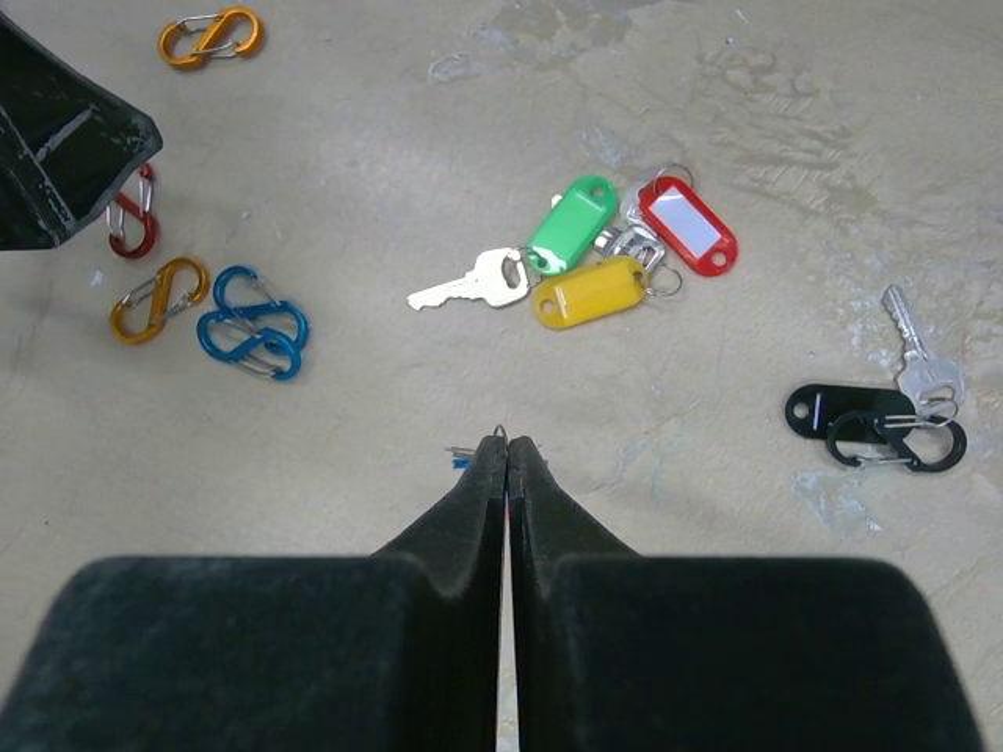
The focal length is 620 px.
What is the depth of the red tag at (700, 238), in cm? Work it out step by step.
Actual size ≈ 4.9 cm
Endpoints: (648, 184), (729, 268)
Size in pixels = sqrt((729 - 648)^2 + (268 - 184)^2) = 117 px
Distance = focal length * actual size / size in pixels = 620 * 4.9 / 117 = 26.0 cm
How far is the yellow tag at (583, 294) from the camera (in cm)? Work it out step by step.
Actual size ≈ 4.9 cm
Endpoints: (535, 310), (647, 274)
Size in pixels = sqrt((647 - 535)^2 + (310 - 274)^2) = 118 px
Distance = focal length * actual size / size in pixels = 620 * 4.9 / 118 = 25.7 cm
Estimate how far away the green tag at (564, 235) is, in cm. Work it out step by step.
Actual size ≈ 4.9 cm
Endpoints: (537, 271), (606, 180)
Size in pixels = sqrt((606 - 537)^2 + (271 - 180)^2) = 114 px
Distance = focal length * actual size / size in pixels = 620 * 4.9 / 114 = 26.6 cm
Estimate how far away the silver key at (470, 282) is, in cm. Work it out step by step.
Actual size ≈ 5.1 cm
Endpoints: (409, 295), (525, 272)
Size in pixels = sqrt((525 - 409)^2 + (295 - 272)^2) = 118 px
Distance = focal length * actual size / size in pixels = 620 * 5.1 / 118 = 26.8 cm
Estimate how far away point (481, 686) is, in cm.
6.2
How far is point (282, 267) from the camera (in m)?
0.28
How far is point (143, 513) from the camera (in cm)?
27.6
